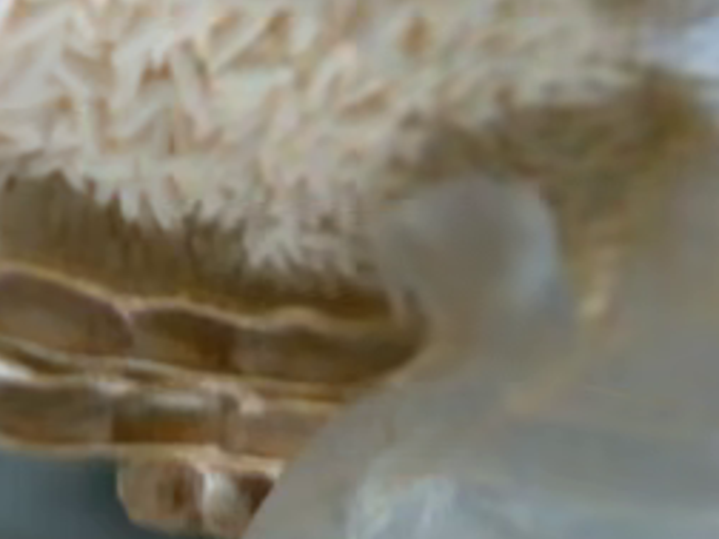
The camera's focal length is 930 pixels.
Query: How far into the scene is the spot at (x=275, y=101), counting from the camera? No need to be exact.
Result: 4 inches
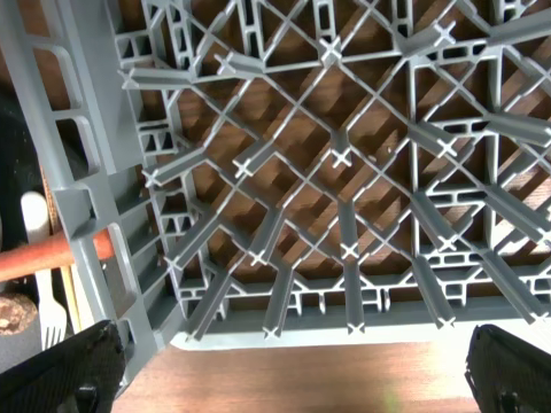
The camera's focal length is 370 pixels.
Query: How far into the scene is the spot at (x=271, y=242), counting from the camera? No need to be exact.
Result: 9 inches
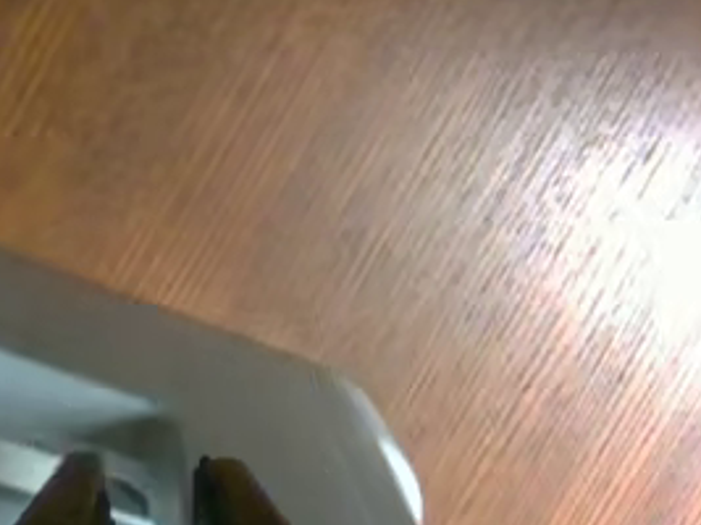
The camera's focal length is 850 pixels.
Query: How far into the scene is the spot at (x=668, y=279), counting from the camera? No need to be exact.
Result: 10 inches
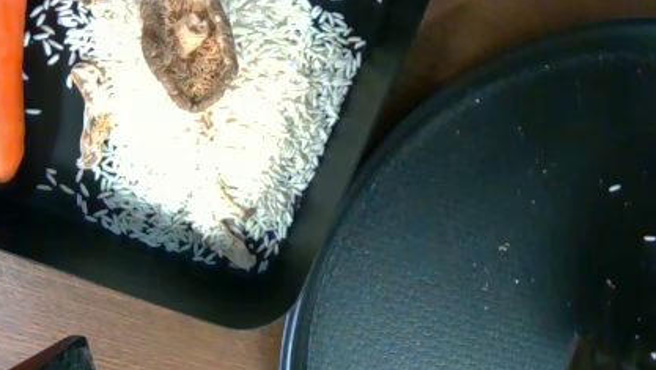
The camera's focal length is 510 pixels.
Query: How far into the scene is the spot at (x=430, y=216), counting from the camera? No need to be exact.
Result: 10 inches
